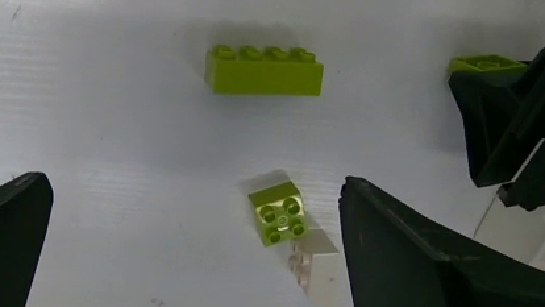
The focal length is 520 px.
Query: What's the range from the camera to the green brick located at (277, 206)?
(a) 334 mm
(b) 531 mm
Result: (a) 334 mm
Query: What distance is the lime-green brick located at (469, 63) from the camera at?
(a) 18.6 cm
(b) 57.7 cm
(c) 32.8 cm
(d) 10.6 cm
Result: (c) 32.8 cm
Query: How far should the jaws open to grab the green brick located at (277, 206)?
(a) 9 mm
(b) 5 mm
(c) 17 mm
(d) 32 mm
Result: (d) 32 mm
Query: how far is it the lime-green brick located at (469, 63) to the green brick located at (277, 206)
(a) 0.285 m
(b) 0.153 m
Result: (b) 0.153 m
